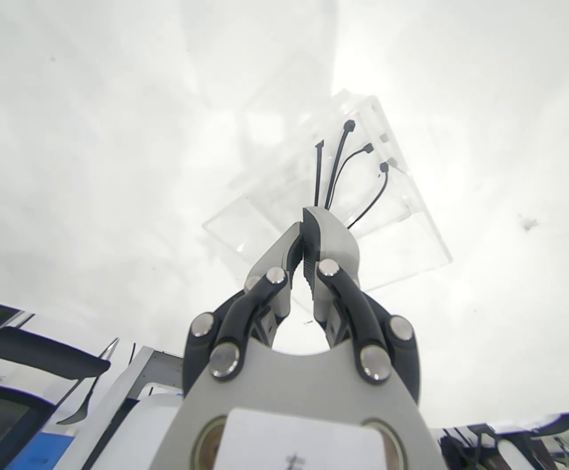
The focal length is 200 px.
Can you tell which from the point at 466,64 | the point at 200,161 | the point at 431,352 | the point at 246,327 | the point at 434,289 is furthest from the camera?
the point at 431,352

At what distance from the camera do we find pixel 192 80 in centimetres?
10.0

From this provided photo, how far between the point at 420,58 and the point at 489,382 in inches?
17.08

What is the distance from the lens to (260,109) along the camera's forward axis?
0.347ft

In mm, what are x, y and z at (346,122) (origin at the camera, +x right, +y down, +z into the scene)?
(24, -53, 107)

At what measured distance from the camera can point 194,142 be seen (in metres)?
0.12

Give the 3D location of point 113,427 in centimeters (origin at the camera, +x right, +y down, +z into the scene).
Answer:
(-28.7, 31.7, 29.9)

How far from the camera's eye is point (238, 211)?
0.472 feet

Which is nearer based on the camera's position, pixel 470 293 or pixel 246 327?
pixel 246 327

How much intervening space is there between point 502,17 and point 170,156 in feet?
0.58

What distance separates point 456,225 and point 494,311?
0.424ft

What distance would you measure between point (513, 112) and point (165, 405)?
529 millimetres

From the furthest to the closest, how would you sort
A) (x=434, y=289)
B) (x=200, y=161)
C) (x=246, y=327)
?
(x=434, y=289)
(x=200, y=161)
(x=246, y=327)

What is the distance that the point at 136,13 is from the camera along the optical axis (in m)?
0.09

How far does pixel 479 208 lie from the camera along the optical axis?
132 mm

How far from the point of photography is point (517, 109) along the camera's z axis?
99mm

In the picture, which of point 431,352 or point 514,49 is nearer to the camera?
point 514,49

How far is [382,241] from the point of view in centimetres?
15.3

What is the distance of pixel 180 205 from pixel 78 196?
0.07 meters

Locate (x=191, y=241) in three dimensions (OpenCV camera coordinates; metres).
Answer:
(-0.090, 0.018, 0.163)

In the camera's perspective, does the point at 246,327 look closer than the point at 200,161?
Yes

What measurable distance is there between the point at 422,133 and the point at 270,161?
87 mm

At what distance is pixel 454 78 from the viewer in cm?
9.4
